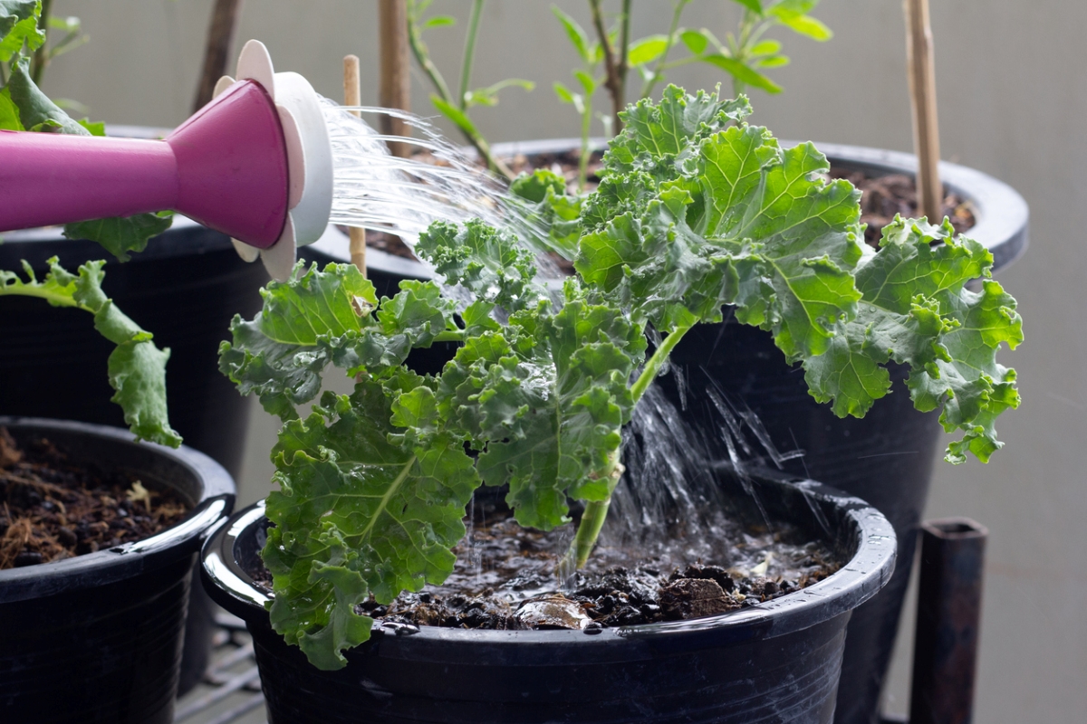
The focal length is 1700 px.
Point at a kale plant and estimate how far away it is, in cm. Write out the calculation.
Pixel: (591, 352)
Opposite edges: (275, 461), (949, 227)
Span in the image = sqrt((949 - 275)^2 + (461 - 227)^2) = 713 px
Real span: about 29.5 cm
Depth = focal length * real span / span in the image = 1700 * 29.5 / 713 = 70.3 cm
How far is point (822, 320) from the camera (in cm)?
67.1
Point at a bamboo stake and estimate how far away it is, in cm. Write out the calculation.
Pixel: (354, 99)
Opposite edges: (350, 55), (363, 275)
Span in the image = sqrt((363 - 350)^2 + (275 - 55)^2) = 220 px
Real span: about 10.5 cm
Depth = focal length * real span / span in the image = 1700 * 10.5 / 220 = 81.1 cm
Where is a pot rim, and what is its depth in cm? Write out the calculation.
Pixel: (734, 626)
Opposite edges: (217, 599), (891, 572)
Span in the image = sqrt((891 - 217)^2 + (599 - 572)^2) = 675 px
Real span: about 28.4 cm
Depth = focal length * real span / span in the image = 1700 * 28.4 / 675 = 71.5 cm
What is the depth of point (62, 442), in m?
0.983
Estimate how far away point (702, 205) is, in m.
0.705
